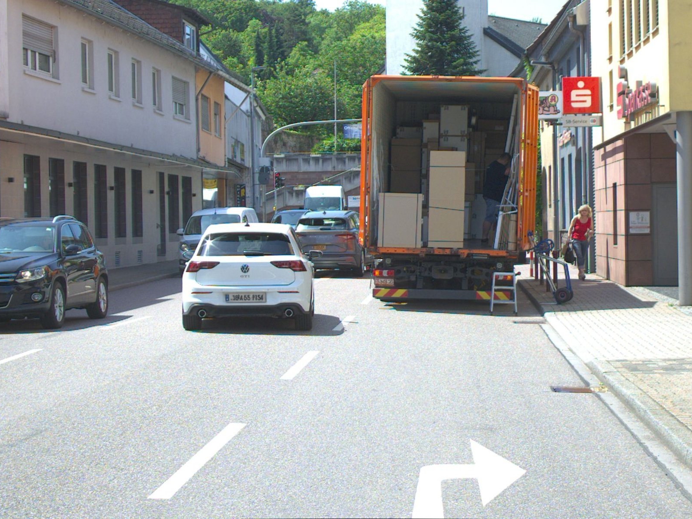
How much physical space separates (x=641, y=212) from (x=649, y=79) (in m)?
3.17

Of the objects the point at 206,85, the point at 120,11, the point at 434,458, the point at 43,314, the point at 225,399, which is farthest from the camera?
the point at 206,85

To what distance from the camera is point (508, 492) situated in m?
8.61

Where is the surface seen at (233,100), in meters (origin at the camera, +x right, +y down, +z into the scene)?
(-4.43, -6.25, 58.56)

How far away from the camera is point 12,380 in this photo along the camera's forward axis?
14.3 metres

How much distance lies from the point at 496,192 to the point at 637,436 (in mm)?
18607

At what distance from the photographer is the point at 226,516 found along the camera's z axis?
25.8 ft

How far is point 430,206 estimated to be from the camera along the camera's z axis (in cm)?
2479

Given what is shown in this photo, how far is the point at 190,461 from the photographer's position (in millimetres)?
9526

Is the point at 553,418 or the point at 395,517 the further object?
the point at 553,418

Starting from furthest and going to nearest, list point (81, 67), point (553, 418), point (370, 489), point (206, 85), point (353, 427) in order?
point (206, 85) > point (81, 67) > point (553, 418) > point (353, 427) > point (370, 489)

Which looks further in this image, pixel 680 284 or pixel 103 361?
pixel 680 284

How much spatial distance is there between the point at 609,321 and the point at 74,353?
27.7 ft

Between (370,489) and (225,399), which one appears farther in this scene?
(225,399)

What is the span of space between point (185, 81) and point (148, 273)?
11701mm

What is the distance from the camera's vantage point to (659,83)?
26.1 meters

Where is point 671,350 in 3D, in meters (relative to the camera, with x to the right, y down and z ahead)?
(3.76, 1.05, 17.14)

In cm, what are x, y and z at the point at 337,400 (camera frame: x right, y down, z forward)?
(-7, 121, 1279)

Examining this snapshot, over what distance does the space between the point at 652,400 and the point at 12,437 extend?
5.13m

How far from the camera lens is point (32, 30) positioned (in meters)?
34.0

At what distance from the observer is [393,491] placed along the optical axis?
8512 mm

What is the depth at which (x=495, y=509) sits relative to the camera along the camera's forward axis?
8027 millimetres

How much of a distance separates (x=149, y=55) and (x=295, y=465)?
35.8m
